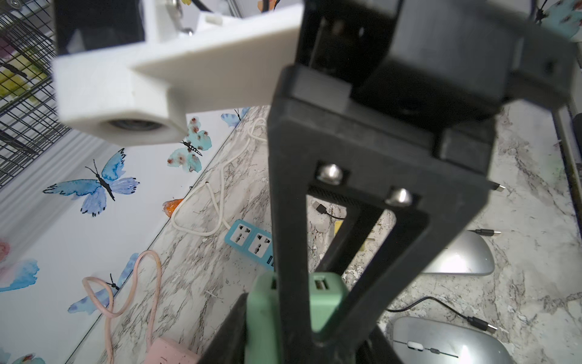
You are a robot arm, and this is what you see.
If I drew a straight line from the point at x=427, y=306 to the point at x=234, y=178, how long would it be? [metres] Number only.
0.445
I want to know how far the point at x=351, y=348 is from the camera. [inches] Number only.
2.5
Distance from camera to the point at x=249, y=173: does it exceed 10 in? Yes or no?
Yes
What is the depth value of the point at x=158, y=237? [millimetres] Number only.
493
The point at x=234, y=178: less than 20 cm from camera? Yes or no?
No
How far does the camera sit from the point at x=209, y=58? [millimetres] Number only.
62
